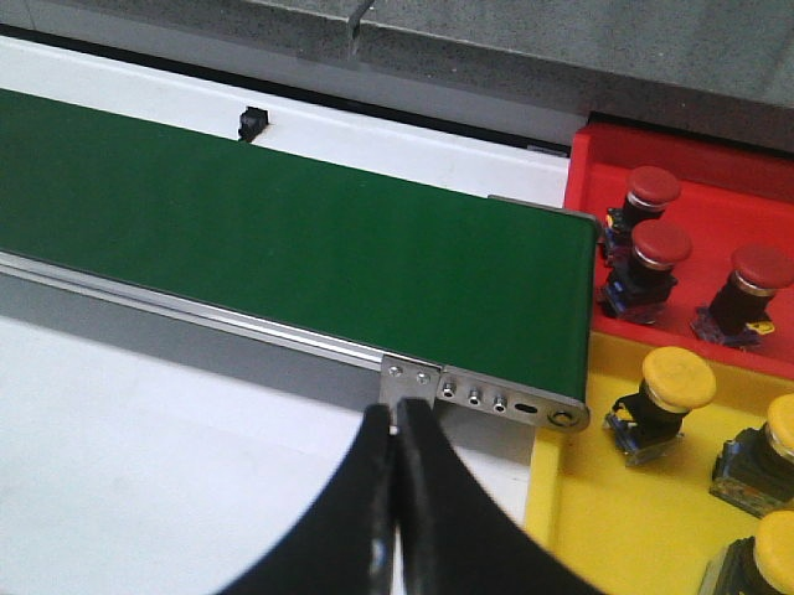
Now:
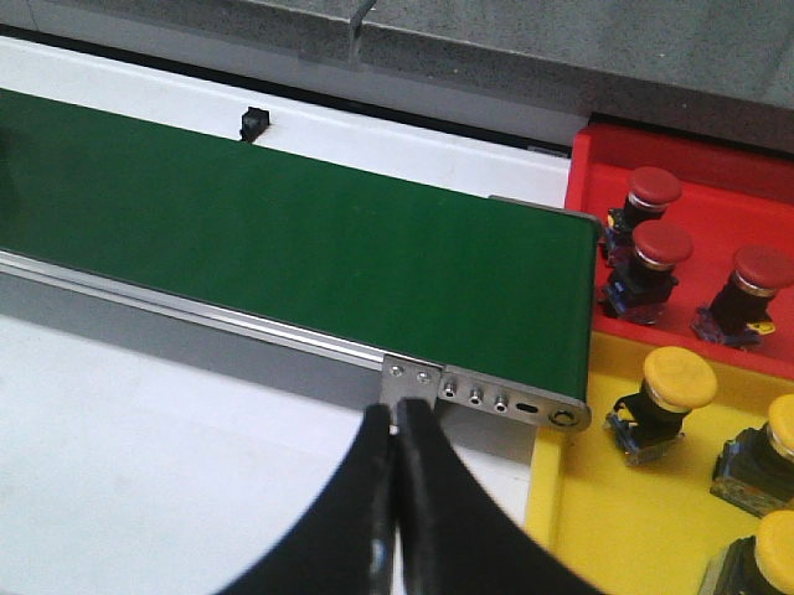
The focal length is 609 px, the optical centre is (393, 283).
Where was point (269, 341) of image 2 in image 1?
[267, 341]
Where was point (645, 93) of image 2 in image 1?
[645, 92]
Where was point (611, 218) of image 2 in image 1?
[610, 218]
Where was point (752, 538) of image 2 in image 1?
[751, 539]
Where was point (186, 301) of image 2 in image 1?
[183, 301]
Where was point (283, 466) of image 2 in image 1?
[281, 467]
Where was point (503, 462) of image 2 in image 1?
[502, 463]
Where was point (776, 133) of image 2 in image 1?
[775, 132]
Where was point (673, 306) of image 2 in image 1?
[672, 306]
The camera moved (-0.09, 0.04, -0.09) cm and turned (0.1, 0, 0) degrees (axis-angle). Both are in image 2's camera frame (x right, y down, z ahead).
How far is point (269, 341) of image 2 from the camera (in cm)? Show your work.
Match in image 1: (267, 341)
Lens distortion: small
Corrected for the turn = (267, 341) rotated by (-0.1, 0, 0) degrees = (267, 342)
Parallax in x = 267 - 269 = -2 px, too small to triangulate
Estimated depth ~ 35.1 cm
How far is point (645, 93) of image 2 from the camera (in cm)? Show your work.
Match in image 1: (645, 92)
Lens distortion: small
Corrected for the turn = (645, 92) rotated by (-0.1, 0, 0) degrees = (645, 93)
Parallax in x = 645 - 645 = 0 px, too small to triangulate
Estimated depth ~ 51.4 cm
